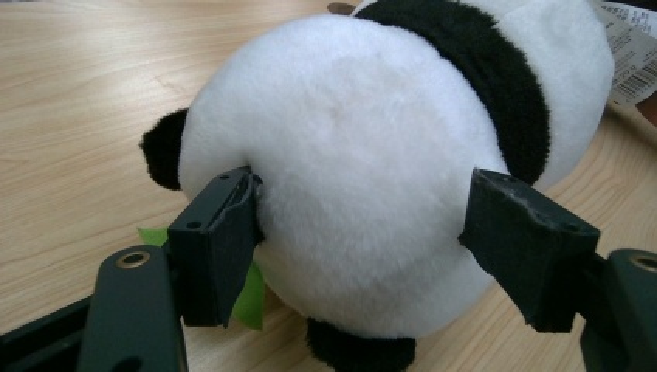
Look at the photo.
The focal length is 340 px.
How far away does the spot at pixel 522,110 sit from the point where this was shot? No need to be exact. Approximately 136 millimetres.
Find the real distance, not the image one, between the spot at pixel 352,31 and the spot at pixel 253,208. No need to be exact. Roughly 74 millimetres in a straight line.
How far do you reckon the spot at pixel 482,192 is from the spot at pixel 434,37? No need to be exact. They're about 74 millimetres apart.
